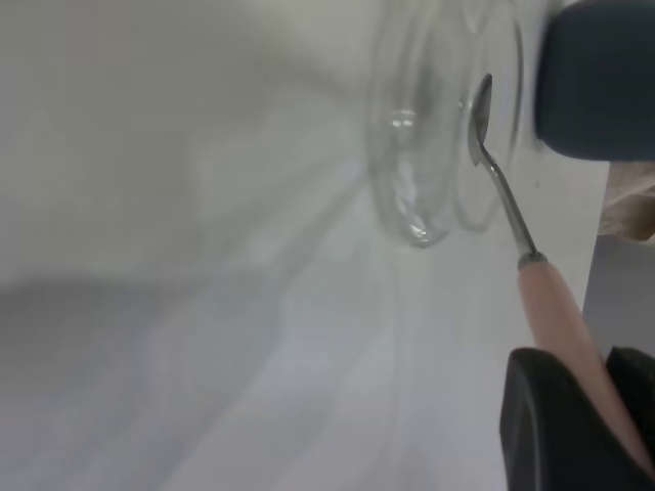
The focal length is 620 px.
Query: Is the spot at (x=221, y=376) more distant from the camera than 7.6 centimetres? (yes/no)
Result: yes
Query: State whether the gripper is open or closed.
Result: Closed around a handle
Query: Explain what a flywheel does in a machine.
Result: A flywheel stores rotational energy and helps keep the machine's speed steady.
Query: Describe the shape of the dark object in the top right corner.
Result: It looks blocky, with rounded corners.
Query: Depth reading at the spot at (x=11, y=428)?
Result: 10 centimetres
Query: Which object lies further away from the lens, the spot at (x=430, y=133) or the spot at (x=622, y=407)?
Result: the spot at (x=430, y=133)
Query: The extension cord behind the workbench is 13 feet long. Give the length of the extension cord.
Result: 13 feet
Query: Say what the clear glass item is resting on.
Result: The clear glass item is resting on a white surface.
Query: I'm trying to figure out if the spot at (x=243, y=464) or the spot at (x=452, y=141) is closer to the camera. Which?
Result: the spot at (x=243, y=464)
